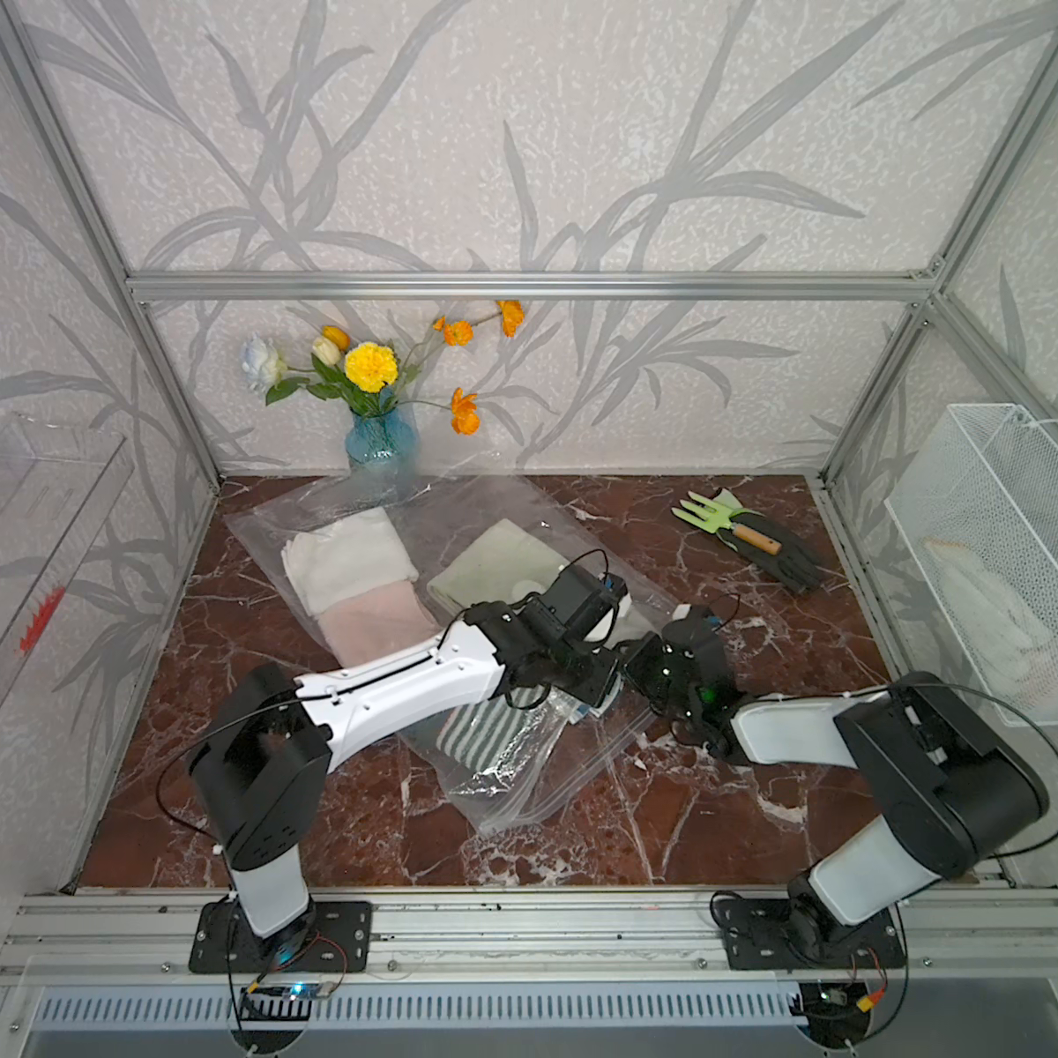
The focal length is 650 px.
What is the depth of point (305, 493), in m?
1.113
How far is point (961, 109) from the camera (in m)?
0.807
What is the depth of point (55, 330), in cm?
84.4
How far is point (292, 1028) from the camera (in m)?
0.701
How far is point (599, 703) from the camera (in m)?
0.717
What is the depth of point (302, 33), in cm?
74.7
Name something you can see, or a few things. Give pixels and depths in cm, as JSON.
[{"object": "aluminium frame", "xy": [1024, 938], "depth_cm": 76.0}, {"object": "green garden fork wooden handle", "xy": [744, 533], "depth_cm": 112.2}, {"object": "white cloth in basket", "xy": [1021, 658], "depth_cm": 73.9}, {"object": "artificial flower bouquet", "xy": [368, 376], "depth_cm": 92.3}, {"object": "blue glass vase", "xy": [376, 447], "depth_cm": 112.8}]
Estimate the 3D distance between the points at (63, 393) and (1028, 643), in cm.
123.7
